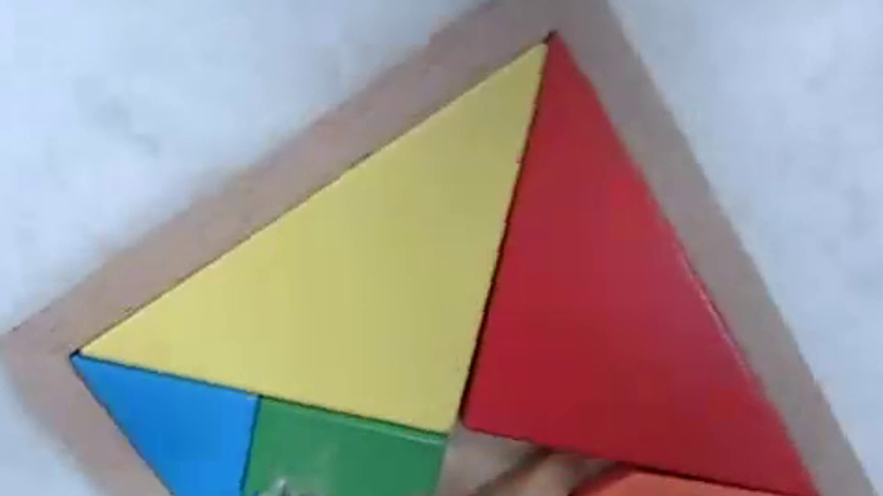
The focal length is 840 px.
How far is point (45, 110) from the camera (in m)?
0.151
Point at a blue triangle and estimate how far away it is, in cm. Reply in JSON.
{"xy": [188, 428], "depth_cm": 15.6}
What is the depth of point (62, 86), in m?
0.150
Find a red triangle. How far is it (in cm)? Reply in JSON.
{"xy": [606, 353], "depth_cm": 15.2}
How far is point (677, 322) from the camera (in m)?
0.151
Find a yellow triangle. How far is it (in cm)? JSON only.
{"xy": [346, 311], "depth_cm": 15.0}
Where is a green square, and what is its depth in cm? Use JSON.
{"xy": [374, 469], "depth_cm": 15.7}
